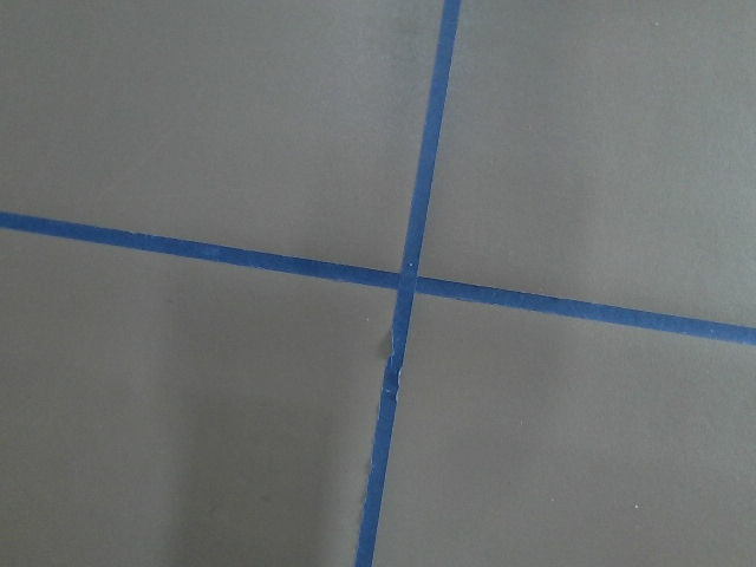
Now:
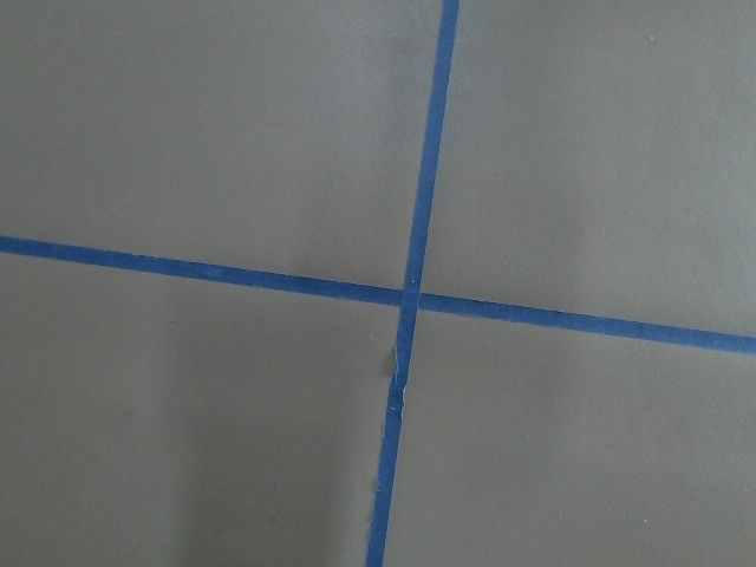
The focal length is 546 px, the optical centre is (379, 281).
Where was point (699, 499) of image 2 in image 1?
[690, 486]
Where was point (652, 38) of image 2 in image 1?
[657, 24]
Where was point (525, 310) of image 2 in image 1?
[522, 295]
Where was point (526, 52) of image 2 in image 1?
[529, 36]
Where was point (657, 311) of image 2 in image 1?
[654, 299]
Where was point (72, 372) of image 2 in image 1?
[69, 349]
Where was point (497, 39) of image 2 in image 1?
[501, 22]
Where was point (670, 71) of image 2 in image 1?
[674, 58]
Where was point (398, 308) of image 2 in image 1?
[395, 291]
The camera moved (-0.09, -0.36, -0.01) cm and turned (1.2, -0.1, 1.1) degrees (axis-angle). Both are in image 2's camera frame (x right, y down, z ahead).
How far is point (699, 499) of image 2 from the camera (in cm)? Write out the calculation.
In image 1: (690, 486)
Lens distortion: small
Corrected for the turn = (690, 486) rotated by (-1.2, 0.1, -1.1) degrees = (698, 493)
Shift in y = 493 - 499 = -6 px, too small to triangulate
Estimated depth ≈ 32.0 cm
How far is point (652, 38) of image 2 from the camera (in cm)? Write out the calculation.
In image 1: (657, 24)
Lens distortion: small
Corrected for the turn = (657, 24) rotated by (-1.2, 0.1, -1.1) degrees = (651, 32)
Shift in y = 32 - 38 = -6 px, too small to triangulate
Estimated depth ≈ 34.2 cm
